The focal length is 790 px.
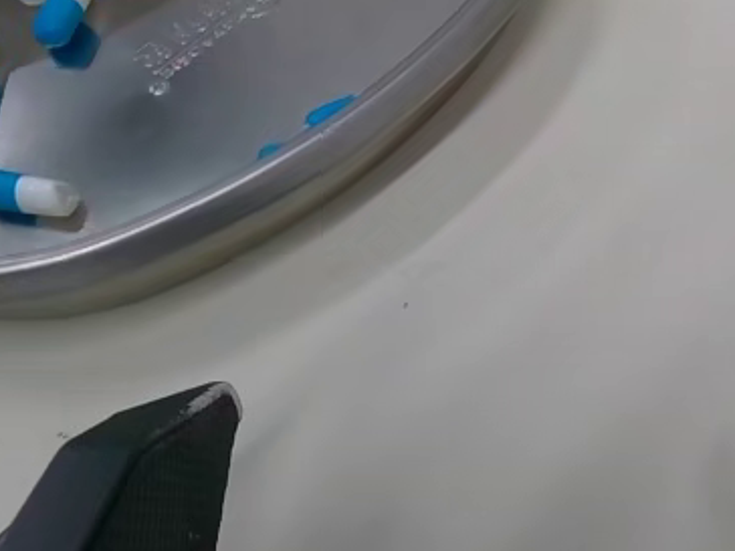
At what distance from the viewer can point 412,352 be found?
139mm

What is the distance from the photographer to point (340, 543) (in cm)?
11.9

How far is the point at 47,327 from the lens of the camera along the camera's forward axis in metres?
0.150

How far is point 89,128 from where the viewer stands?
0.176 meters

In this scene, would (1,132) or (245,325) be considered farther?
(1,132)

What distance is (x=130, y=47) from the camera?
0.187 m

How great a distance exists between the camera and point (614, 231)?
0.488ft

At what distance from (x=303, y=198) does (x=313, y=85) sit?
46 mm

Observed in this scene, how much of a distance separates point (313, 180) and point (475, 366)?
0.042 m

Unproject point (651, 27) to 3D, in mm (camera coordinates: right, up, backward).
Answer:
(63, 55, -174)

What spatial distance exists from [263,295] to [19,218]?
0.052 m

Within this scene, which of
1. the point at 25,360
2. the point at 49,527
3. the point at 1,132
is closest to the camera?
the point at 49,527

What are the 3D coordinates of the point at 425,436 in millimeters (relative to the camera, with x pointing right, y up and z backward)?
(9, -27, -129)

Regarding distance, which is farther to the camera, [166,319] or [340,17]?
[340,17]

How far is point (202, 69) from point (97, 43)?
0.079 feet

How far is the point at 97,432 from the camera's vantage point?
3.07 inches

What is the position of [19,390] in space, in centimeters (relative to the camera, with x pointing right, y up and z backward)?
(-6.1, -2.1, -14.4)

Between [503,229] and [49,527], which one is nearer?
[49,527]

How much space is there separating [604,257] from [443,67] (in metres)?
0.045

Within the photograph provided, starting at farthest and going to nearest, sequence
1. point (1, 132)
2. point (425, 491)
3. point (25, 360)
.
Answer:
point (1, 132) → point (25, 360) → point (425, 491)

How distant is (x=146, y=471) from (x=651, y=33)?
149 millimetres

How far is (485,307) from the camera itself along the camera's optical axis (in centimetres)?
14.3

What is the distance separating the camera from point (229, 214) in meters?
0.128
